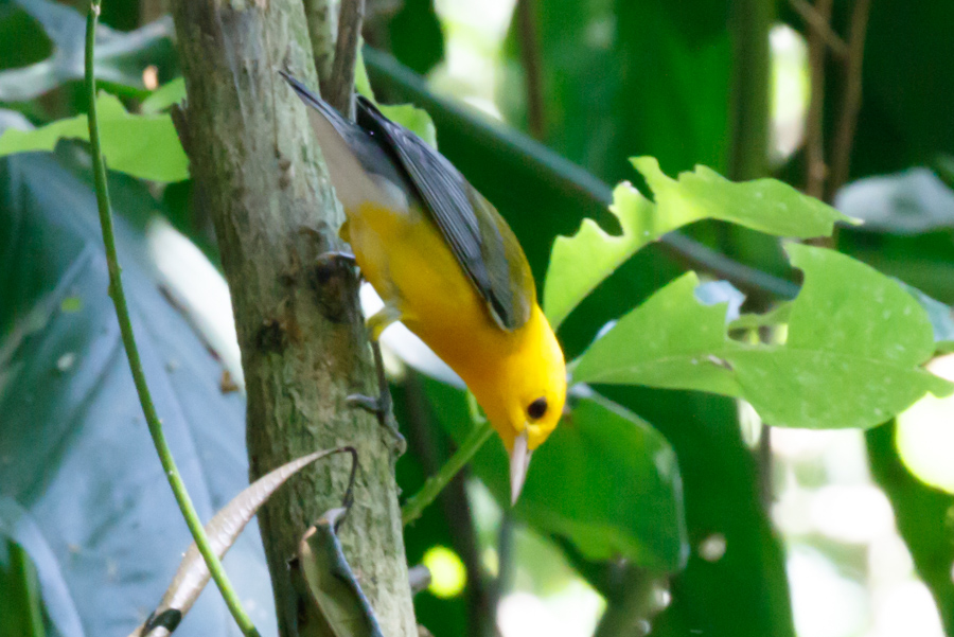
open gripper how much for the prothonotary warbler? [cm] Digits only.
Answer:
4
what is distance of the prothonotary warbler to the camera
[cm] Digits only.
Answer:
36
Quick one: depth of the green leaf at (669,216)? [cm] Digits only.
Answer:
32
